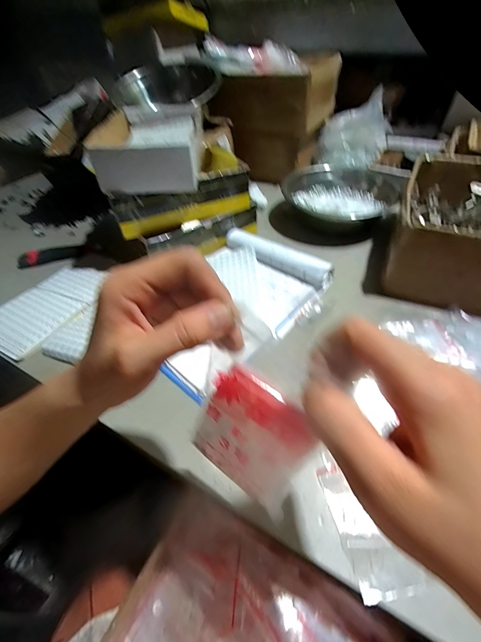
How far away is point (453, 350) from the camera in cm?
40.8

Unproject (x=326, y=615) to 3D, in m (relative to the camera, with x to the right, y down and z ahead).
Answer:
(0.088, 0.299, 0.295)

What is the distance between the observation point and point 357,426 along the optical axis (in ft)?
0.39

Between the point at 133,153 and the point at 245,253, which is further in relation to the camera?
the point at 245,253

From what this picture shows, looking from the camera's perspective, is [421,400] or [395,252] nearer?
[421,400]

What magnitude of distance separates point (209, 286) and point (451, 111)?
0.92m

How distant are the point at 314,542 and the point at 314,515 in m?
0.02

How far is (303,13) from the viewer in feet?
2.45

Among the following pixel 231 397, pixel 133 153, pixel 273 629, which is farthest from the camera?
pixel 133 153

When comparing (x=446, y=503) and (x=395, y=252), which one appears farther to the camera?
(x=395, y=252)

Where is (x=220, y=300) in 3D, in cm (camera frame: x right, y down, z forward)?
(-1.2, -1.3, 17.8)

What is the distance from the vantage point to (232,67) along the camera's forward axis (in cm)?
68.8

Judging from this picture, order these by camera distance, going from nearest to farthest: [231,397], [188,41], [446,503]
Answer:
[446,503] < [231,397] < [188,41]

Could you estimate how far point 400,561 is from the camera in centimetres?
26.3

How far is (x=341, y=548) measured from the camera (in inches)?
10.55

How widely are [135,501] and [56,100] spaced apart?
1486 mm

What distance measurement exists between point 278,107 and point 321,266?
446 millimetres

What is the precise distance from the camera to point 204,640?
28.7 centimetres

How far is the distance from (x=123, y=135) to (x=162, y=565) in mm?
687

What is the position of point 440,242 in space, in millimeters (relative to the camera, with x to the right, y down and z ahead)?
(285, -112, 413)

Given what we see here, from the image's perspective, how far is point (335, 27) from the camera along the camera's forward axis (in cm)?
76.5

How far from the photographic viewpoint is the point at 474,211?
55.7 centimetres

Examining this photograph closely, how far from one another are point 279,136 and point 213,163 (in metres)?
0.20
